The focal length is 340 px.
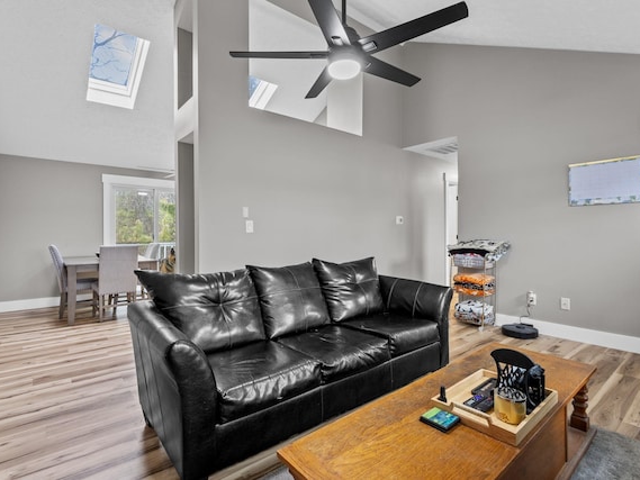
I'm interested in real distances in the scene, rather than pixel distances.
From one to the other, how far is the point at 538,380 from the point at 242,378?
4.09ft

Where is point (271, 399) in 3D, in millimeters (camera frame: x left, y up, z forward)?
(231, -757, 1617)

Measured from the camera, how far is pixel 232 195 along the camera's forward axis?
3320 mm

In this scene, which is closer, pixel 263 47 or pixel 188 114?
pixel 188 114

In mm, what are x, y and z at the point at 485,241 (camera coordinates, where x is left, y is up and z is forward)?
(-1979, -13, 4169)

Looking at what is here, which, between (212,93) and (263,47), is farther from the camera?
(263,47)

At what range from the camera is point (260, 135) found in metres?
3.54

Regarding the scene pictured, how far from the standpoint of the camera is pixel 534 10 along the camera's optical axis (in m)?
3.01

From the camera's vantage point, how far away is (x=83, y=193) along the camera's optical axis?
548cm

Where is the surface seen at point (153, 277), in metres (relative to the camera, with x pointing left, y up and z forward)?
(0.99, -0.22, 2.01)

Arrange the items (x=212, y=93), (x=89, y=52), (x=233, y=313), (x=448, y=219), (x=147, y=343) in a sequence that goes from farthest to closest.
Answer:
1. (x=448, y=219)
2. (x=89, y=52)
3. (x=212, y=93)
4. (x=233, y=313)
5. (x=147, y=343)

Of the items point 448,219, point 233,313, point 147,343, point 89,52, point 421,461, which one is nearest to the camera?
point 421,461

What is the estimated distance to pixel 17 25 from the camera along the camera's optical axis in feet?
11.3

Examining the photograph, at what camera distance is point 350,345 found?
6.92 feet

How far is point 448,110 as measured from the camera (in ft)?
15.0

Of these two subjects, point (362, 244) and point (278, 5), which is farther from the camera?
point (362, 244)

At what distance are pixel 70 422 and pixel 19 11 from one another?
3.95m

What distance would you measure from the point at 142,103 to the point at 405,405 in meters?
5.08

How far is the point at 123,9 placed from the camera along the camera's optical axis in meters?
3.58

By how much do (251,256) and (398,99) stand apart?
10.9 feet

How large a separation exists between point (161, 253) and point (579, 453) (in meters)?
6.12

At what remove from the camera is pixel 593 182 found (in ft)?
11.3

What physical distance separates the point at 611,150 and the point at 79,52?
577 cm
